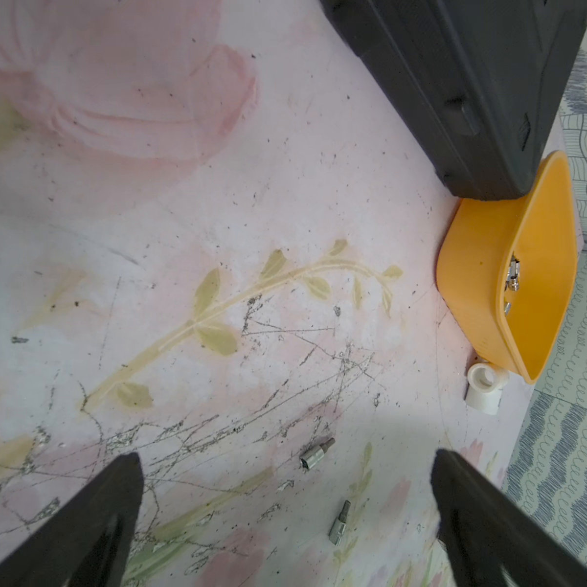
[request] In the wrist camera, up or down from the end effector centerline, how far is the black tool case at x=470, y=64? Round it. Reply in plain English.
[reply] The end-effector-frame vertical offset from the gripper line to the black tool case at x=470, y=64 comes out to 11 cm up.
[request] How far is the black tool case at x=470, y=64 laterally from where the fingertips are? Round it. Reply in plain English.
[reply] The left-right offset of the black tool case at x=470, y=64 with respect to the end effector is 10 cm right.
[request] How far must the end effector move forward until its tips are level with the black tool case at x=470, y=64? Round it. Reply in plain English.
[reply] The axial distance from the jaws to the black tool case at x=470, y=64 is 15 cm.
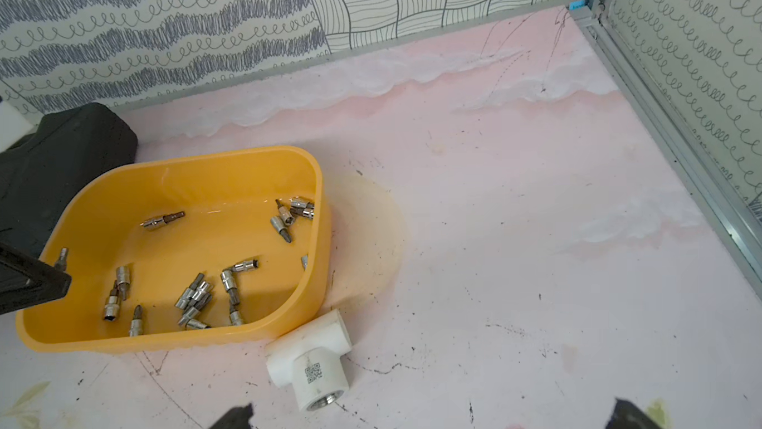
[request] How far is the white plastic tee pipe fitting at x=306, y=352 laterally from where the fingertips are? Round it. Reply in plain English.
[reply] The left-right offset of the white plastic tee pipe fitting at x=306, y=352 with respect to the end effector is 9 cm left.
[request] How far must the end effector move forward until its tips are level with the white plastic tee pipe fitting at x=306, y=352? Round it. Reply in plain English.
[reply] The axial distance from the jaws to the white plastic tee pipe fitting at x=306, y=352 is 14 cm.
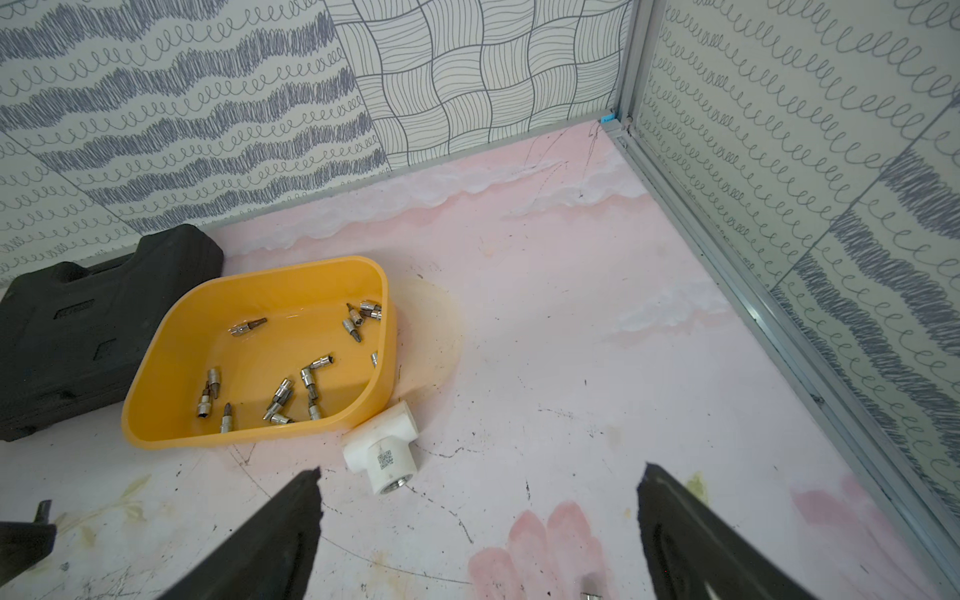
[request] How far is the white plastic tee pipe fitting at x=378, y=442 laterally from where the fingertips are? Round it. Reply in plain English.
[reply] The left-right offset of the white plastic tee pipe fitting at x=378, y=442 with respect to the end effector is 8 cm left.
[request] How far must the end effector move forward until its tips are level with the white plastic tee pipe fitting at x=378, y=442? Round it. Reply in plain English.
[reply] The axial distance from the jaws to the white plastic tee pipe fitting at x=378, y=442 is 14 cm.
